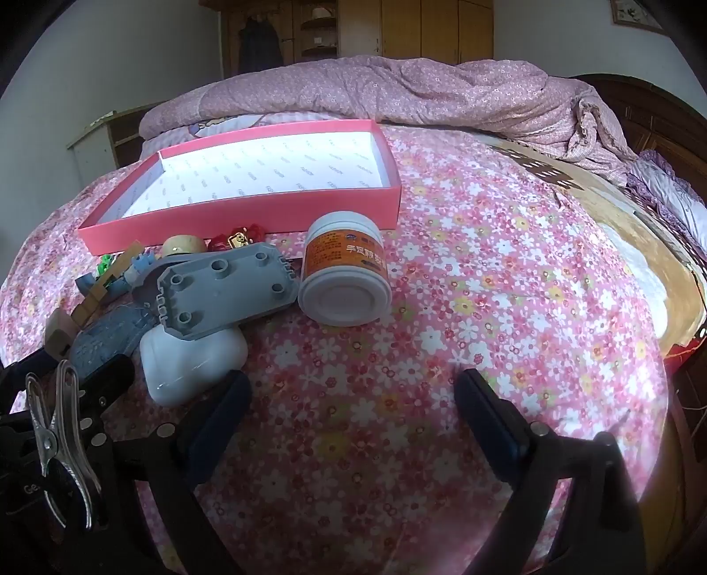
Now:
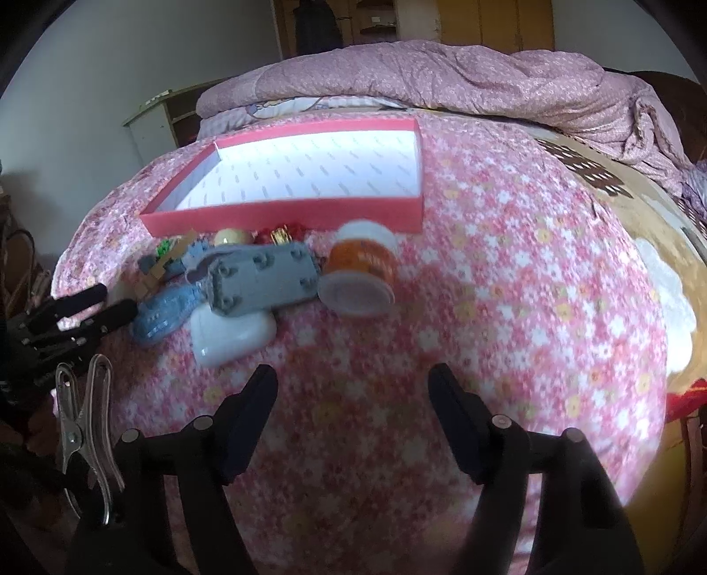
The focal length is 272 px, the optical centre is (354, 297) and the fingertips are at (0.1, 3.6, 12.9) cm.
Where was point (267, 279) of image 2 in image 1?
[231, 288]
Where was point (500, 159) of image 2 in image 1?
[461, 157]
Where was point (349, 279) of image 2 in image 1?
[339, 276]
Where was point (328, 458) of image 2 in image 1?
[344, 497]
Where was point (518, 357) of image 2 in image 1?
[526, 345]
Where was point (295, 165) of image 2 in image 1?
[246, 170]
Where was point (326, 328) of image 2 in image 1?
[309, 342]
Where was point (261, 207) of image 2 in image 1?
[214, 208]
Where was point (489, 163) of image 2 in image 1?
[453, 159]
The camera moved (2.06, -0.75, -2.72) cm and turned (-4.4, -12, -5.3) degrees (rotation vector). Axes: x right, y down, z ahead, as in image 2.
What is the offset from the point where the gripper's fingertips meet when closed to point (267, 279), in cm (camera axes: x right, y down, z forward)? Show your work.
Match in image 1: (231, 288)
Lens distortion: too large to triangulate
Depth by eye ≈ 15.7 cm
Right of the camera ≈ -5.2 cm
Down from the camera ≈ -1.1 cm
From the fingertips = (right, down, depth) − fingertips = (-5.2, -1.1, 15.7) − (0.1, 3.6, 12.9) = (-5.3, -4.7, 2.8) cm
Would closing now pinch that exact spot? no
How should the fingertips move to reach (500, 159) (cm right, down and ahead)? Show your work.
Match in image 1: (461, 157)
Lens distortion: too large to triangulate
Depth by eye ≈ 22.3 cm
Right of the camera ≈ 14.9 cm
Down from the camera ≈ -14.0 cm
From the fingertips = (right, down, depth) − fingertips = (14.9, -14.0, 22.3) − (0.1, 3.6, 12.9) = (14.8, -17.6, 9.4) cm
Would closing now pinch that exact spot? no
